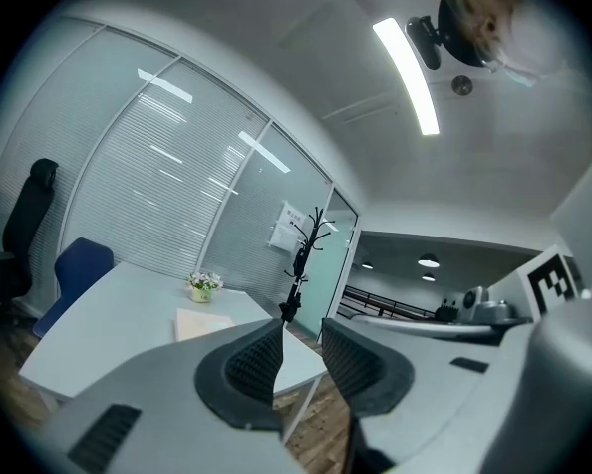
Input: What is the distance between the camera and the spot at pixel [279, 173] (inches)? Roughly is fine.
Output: 56 inches.
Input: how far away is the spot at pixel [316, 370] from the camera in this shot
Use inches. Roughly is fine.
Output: 19 inches.
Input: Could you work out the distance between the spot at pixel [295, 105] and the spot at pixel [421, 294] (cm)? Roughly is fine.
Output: 614 centimeters.
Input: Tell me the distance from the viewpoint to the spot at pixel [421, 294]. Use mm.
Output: 4010 millimeters.
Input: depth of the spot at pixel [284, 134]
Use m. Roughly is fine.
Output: 1.40 meters.
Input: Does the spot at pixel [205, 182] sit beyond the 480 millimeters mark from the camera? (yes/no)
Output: Yes.
